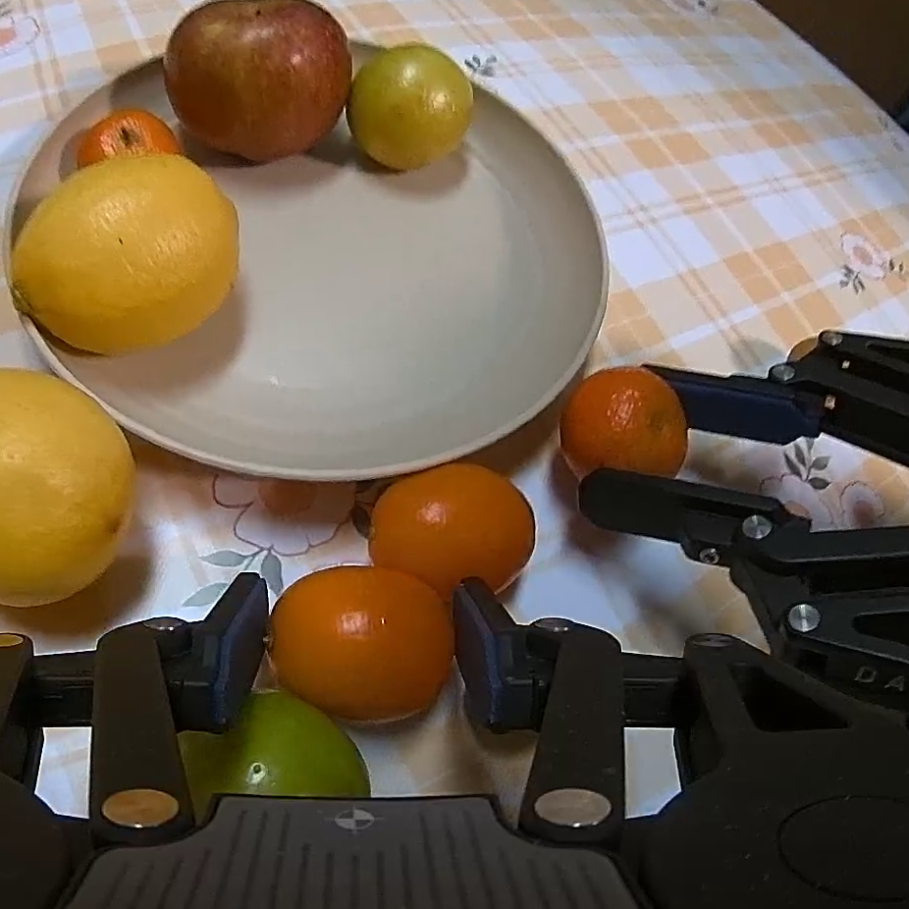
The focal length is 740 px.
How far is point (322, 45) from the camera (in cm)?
22.4
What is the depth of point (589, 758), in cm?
6.6
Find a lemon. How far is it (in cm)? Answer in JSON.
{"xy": [14, 468], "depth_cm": 14.4}
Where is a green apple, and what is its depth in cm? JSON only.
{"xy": [281, 743], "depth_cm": 13.0}
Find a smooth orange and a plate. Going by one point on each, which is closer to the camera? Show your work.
Smooth orange: at (357, 637), depth ~ 14.4 cm
Plate: at (396, 323), depth ~ 23.4 cm
Compare the depths: 14.4 < 23.4
Closer: smooth orange
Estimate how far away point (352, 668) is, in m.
0.143
